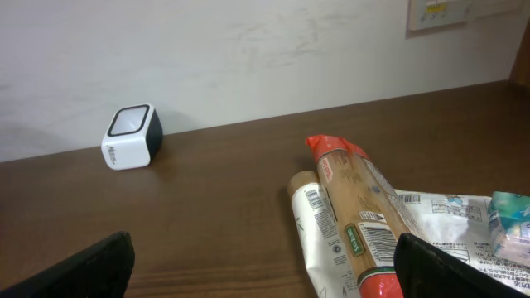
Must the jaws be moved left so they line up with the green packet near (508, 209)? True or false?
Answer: false
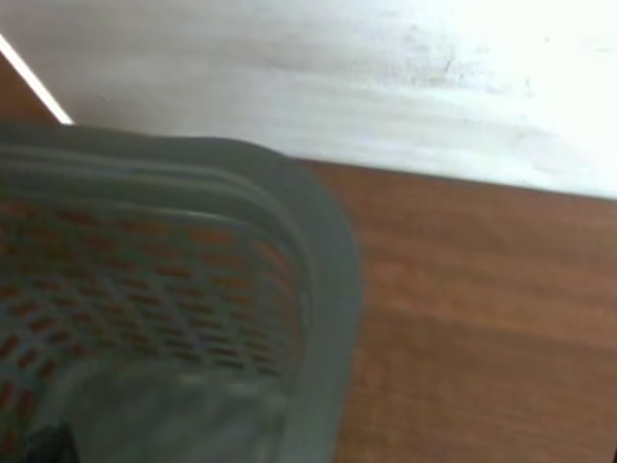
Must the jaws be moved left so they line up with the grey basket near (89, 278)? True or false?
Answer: true
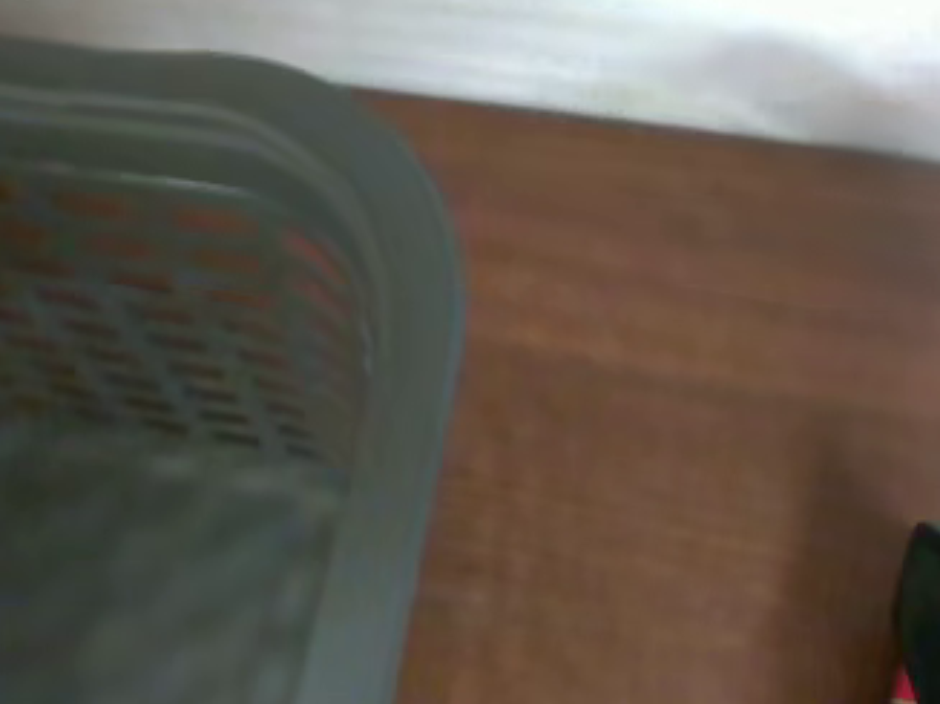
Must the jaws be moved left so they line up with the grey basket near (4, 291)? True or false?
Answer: true
